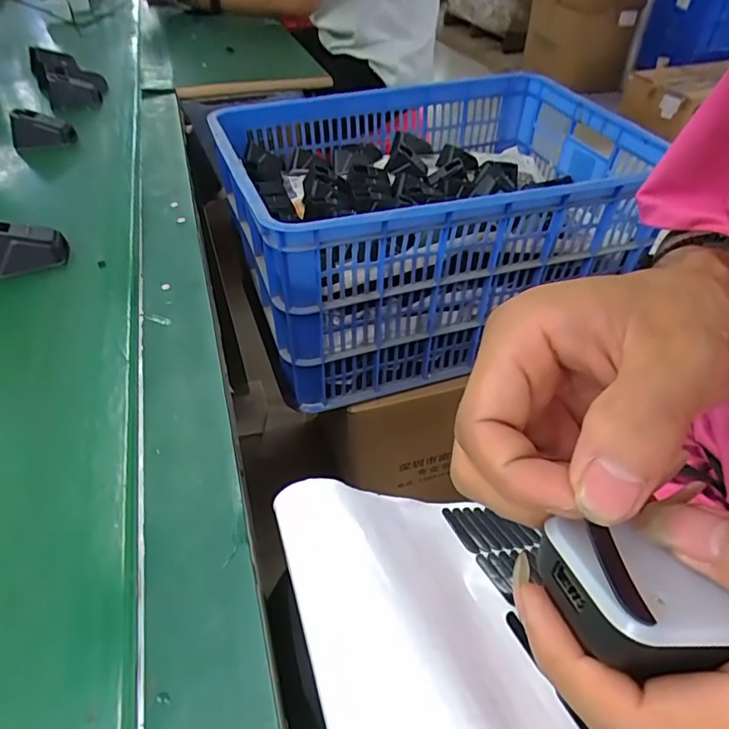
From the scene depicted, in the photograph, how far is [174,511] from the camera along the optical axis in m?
0.279

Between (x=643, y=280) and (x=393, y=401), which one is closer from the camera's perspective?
(x=643, y=280)

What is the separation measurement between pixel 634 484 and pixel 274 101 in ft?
2.841

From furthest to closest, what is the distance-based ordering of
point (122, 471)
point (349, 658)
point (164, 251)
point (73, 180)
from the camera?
point (73, 180) > point (164, 251) > point (122, 471) > point (349, 658)

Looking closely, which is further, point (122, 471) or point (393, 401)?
point (393, 401)

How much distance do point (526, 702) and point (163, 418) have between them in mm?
247

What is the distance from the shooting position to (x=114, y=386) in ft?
1.169

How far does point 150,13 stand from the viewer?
1.590 metres

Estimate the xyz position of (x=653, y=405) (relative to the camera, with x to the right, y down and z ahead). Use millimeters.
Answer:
(77, 11, 140)

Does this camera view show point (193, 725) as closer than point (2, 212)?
Yes

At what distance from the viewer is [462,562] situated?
307 millimetres

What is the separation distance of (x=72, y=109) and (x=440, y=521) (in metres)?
0.854

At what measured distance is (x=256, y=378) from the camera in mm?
1263

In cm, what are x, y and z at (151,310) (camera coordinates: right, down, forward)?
(-16.5, -4.2, 40.6)

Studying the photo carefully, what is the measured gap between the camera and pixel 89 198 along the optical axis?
73.2 cm

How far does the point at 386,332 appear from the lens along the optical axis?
715 mm

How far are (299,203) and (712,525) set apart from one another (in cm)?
73.1

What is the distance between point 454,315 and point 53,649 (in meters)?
0.600

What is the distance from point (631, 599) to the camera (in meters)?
0.128

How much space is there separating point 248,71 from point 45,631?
1.127 m

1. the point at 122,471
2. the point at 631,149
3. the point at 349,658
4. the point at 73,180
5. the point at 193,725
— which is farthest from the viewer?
the point at 631,149

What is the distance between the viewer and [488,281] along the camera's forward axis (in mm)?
708

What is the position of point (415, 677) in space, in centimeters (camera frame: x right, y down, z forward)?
(2.2, 13.3, 22.2)
